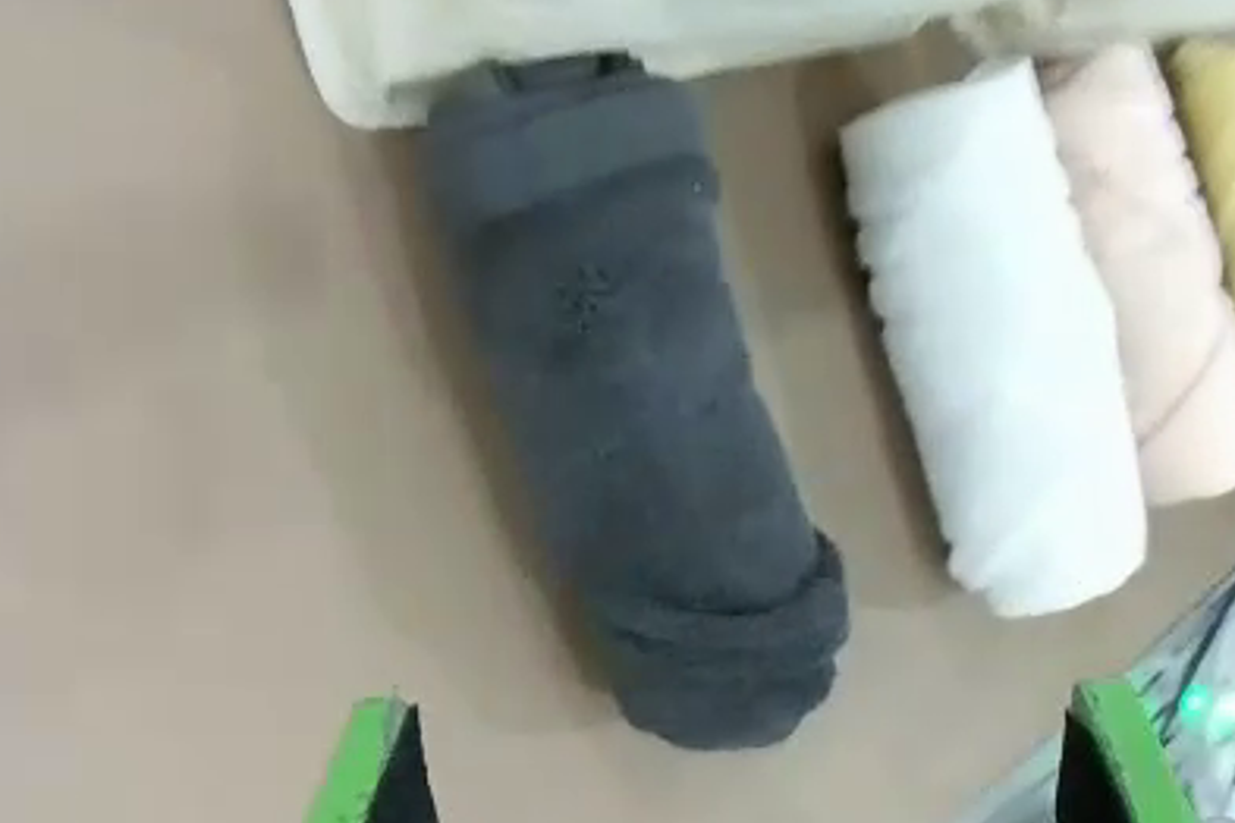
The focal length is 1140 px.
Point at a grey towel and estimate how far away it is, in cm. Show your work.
Position in the image: (636, 403)
Endpoints: (530, 64), (742, 748)
Apparent size = √((742 − 530)² + (748 − 64)²) = 716 px
Physical size ≈ 20.2 cm
Depth = focal length × physical size / apparent size = 1140 × 20.2 / 716 = 32.2 cm
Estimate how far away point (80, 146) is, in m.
0.265
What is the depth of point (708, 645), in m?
0.303
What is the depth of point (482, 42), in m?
0.277
